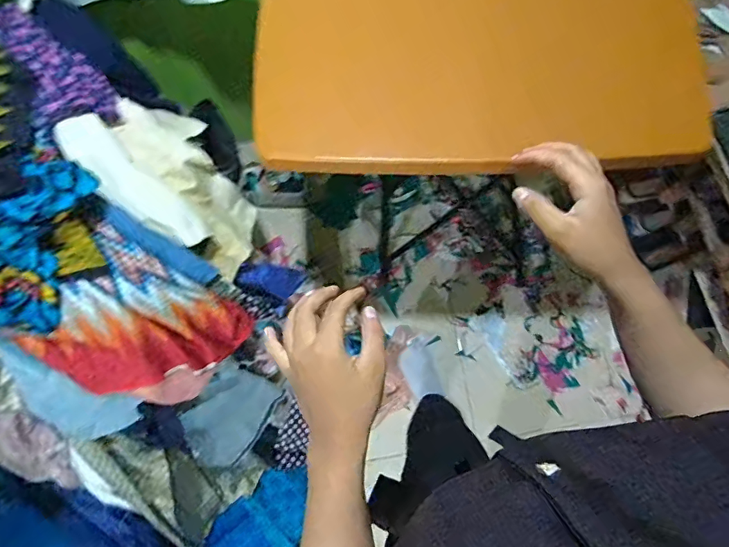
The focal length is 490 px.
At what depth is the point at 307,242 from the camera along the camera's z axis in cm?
160.6

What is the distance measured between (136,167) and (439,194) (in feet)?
2.954

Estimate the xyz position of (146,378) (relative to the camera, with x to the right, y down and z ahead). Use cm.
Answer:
(-38.6, 18.9, 91.1)

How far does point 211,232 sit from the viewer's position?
90.7cm

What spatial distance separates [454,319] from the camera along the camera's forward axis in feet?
4.659

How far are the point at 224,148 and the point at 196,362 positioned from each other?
0.445 m

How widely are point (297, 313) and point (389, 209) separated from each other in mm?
1186

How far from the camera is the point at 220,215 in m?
0.952

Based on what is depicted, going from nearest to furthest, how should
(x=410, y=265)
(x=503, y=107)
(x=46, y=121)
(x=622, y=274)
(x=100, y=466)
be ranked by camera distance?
(x=622, y=274) < (x=46, y=121) < (x=100, y=466) < (x=503, y=107) < (x=410, y=265)

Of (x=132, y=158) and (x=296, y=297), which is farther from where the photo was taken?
(x=296, y=297)

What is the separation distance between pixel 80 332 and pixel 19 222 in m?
0.206

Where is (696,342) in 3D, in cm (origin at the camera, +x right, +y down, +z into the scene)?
(26.5, 5.5, 36.3)

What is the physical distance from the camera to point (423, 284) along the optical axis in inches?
57.70

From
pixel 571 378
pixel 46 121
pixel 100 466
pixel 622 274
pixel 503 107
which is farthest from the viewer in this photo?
pixel 571 378

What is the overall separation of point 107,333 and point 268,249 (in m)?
0.748

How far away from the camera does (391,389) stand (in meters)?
1.329

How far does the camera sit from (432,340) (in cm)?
140.8

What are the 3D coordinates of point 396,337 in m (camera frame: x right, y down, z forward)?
(0.098, 0.189, 1.414)

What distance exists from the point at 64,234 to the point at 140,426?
40.7 cm

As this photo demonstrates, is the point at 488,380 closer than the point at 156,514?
No

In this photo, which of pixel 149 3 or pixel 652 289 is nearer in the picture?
pixel 652 289

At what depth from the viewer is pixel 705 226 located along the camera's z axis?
1.020 m

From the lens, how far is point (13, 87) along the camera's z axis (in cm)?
81.2
